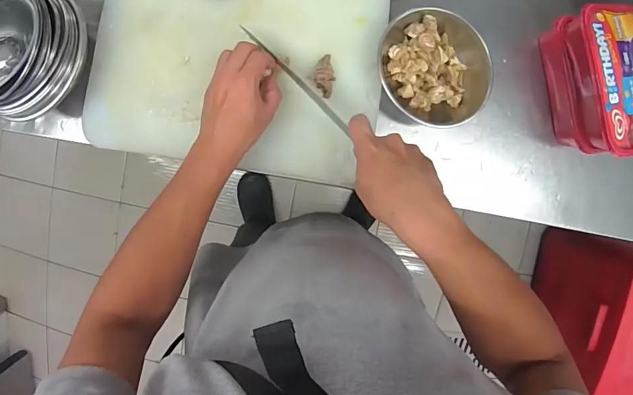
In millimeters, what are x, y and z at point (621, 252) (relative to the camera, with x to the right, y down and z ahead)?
(913, 166, 963)

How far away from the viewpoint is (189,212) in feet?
1.32

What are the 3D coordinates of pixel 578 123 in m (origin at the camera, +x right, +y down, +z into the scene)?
(0.367, -0.097, 0.480)

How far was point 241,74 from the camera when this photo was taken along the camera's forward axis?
0.41 m

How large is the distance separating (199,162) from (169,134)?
0.12 meters

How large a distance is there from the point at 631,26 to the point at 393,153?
0.42 metres

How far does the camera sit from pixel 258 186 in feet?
4.40

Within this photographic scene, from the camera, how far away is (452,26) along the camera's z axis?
51.5 cm

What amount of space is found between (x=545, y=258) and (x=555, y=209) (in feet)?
3.16

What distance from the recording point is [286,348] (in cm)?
23.6

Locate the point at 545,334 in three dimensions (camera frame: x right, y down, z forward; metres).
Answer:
(0.217, 0.127, 0.326)

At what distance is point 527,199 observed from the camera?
0.56m

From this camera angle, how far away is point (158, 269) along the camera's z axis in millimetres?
372

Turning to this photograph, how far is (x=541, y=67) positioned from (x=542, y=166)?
15.0 cm

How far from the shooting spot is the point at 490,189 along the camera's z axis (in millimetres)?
558

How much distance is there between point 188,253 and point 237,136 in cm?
13.4

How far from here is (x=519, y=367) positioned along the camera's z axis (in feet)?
1.10
